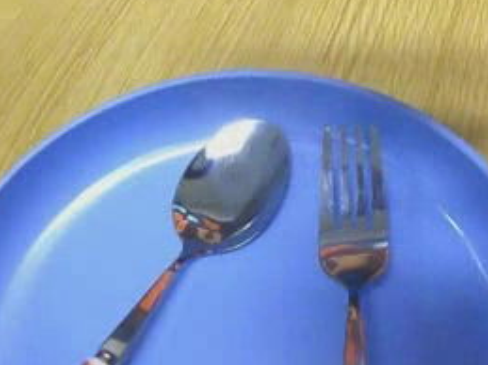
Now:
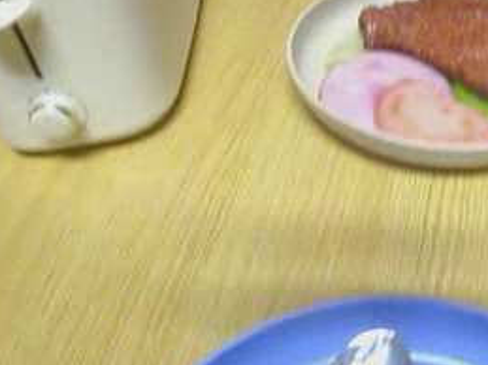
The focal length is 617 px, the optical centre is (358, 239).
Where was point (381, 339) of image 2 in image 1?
[258, 126]
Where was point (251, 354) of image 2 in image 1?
[99, 141]
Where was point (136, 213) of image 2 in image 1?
[40, 16]
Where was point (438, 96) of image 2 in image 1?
out of view
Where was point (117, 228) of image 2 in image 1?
[19, 32]
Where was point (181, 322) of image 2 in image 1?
[56, 120]
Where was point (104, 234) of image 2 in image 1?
[5, 38]
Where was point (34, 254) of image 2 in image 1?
out of view
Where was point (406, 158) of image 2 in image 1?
out of view
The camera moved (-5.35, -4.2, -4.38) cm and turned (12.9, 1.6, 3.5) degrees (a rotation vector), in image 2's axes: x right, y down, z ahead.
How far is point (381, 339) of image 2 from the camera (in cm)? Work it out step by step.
Same point in image 1: (258, 126)
Lens distortion: too large to triangulate
Depth by eye ≈ 25.1 cm
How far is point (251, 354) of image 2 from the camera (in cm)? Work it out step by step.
Same point in image 1: (99, 141)
Lens distortion: too large to triangulate
Depth by eye ≈ 24.4 cm
